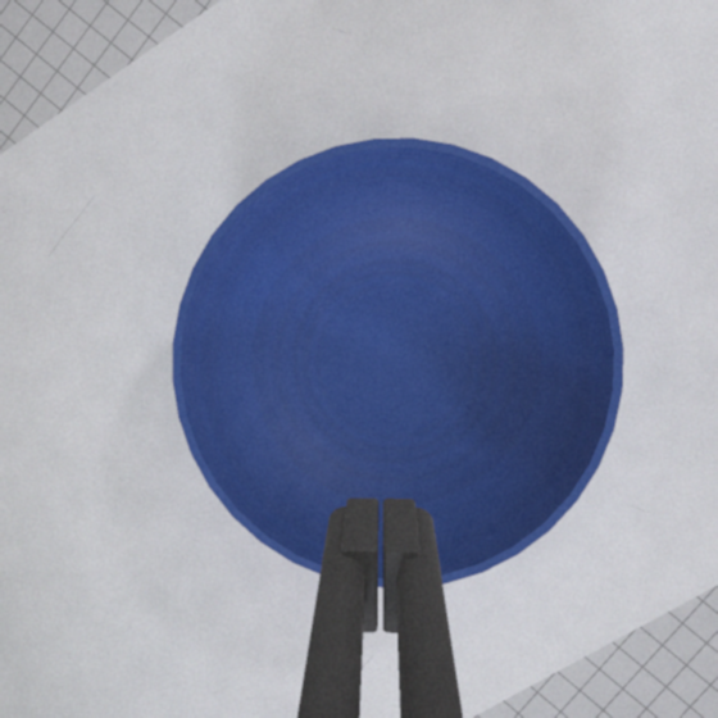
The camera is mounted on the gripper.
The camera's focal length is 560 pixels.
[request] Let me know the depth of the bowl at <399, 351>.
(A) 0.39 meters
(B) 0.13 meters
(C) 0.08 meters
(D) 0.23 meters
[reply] (D)
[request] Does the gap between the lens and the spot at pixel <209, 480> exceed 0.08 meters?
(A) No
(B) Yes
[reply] (B)
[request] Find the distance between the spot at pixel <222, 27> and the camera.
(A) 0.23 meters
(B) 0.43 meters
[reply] (A)
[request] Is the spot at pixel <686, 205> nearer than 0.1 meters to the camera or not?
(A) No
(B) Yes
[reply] (A)
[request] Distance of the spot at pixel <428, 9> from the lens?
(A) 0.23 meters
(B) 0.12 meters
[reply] (A)
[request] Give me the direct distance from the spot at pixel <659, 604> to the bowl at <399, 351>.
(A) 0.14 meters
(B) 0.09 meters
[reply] (A)
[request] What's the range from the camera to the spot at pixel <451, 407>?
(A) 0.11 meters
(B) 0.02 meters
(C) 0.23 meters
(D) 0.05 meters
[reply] (C)
